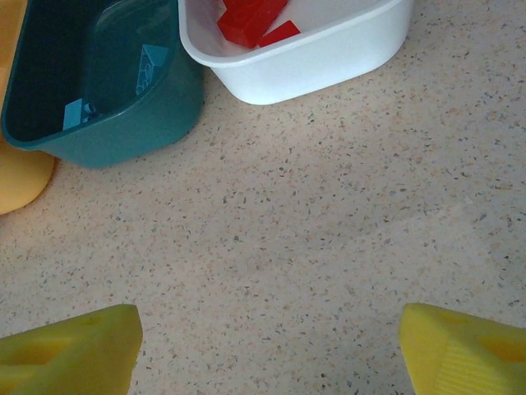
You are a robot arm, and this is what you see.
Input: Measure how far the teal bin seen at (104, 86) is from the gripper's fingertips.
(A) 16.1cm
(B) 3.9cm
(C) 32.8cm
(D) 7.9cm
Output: C
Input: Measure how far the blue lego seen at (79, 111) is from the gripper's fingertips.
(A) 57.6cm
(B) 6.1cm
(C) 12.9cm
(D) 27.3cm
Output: D
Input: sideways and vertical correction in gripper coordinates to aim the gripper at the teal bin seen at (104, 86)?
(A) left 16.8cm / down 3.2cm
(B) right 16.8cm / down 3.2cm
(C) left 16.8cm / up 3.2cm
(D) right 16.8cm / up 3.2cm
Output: C
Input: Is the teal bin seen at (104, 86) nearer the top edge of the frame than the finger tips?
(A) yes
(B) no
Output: A
